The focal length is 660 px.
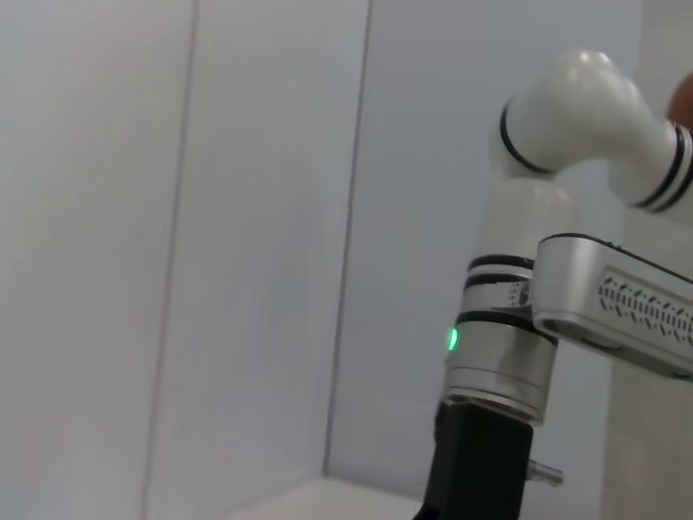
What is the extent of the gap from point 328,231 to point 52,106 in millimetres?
468

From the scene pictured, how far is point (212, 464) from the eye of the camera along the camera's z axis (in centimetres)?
73.0

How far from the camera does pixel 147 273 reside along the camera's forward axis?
61.4 centimetres

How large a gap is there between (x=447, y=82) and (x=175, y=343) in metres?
0.55

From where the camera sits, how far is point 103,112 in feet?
1.81

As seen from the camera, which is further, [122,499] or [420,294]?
[420,294]

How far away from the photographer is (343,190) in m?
0.95

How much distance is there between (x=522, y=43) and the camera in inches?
36.28

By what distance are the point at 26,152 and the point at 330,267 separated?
504 mm

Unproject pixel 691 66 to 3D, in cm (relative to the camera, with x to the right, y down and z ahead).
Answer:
(89.9, -50.2, 170.1)

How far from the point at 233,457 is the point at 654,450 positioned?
3.733 ft

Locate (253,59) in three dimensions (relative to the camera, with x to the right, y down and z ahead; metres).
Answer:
(-0.095, -0.227, 0.738)

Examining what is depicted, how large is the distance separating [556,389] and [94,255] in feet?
2.03

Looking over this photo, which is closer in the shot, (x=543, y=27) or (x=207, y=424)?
(x=207, y=424)

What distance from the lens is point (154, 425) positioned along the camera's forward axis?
63.9cm

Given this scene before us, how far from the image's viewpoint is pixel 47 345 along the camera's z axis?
1.720 feet

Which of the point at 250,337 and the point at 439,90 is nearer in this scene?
the point at 250,337

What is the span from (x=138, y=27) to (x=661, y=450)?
1.45m

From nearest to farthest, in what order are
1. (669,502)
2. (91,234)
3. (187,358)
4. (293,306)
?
(91,234) → (187,358) → (293,306) → (669,502)

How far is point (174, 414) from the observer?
66.6 centimetres

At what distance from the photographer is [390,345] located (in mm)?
961

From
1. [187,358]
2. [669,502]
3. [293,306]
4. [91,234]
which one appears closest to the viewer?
[91,234]

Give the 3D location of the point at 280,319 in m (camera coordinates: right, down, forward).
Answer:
(-0.073, 0.071, 0.832)
